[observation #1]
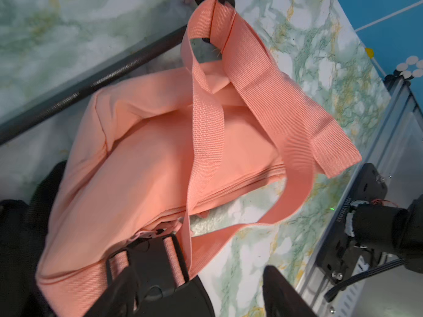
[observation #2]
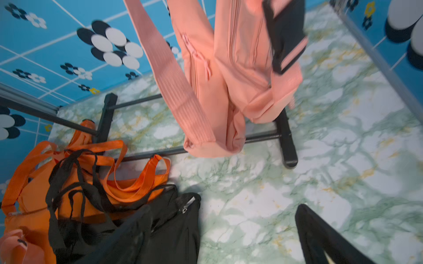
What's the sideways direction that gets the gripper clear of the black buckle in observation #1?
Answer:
right
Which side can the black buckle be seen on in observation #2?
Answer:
right
